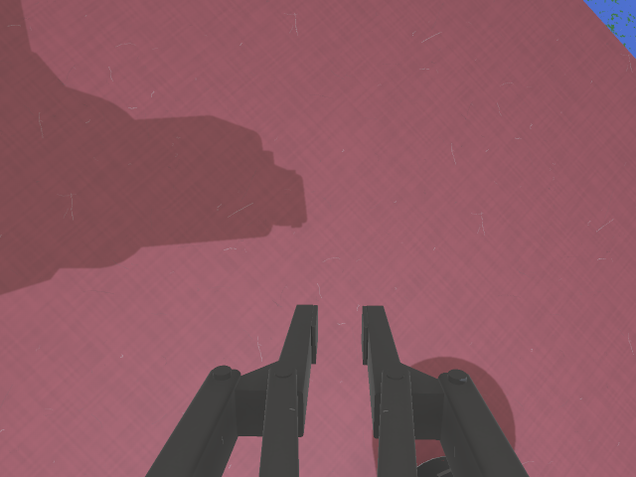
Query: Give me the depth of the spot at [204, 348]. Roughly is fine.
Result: It's 27cm away.
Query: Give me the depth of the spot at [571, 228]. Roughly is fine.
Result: It's 32cm away.
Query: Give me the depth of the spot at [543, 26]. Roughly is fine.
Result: It's 33cm away.
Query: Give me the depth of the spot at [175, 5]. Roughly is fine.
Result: It's 29cm away.
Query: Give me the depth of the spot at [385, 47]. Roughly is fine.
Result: It's 31cm away.
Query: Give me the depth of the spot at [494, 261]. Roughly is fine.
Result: It's 30cm away.
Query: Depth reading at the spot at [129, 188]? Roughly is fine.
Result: Looks like 27cm.
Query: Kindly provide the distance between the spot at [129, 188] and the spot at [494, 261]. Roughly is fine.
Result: Around 20cm, point to point.
